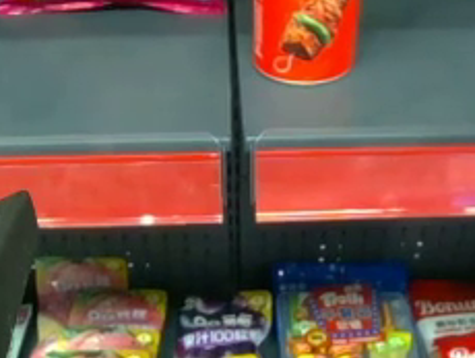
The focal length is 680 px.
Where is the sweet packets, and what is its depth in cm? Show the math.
Pixel: (356, 352)
Edges: (279, 353), (418, 353)
Apparent size = 418 - 279 = 139 px
Real size ~ 15.1 cm
Distance = focal length * real size / apparent size = 680 * 15.1 / 139 = 73.9 cm
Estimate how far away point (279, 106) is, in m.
0.399
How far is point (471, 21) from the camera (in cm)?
49.7
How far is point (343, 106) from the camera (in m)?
0.397
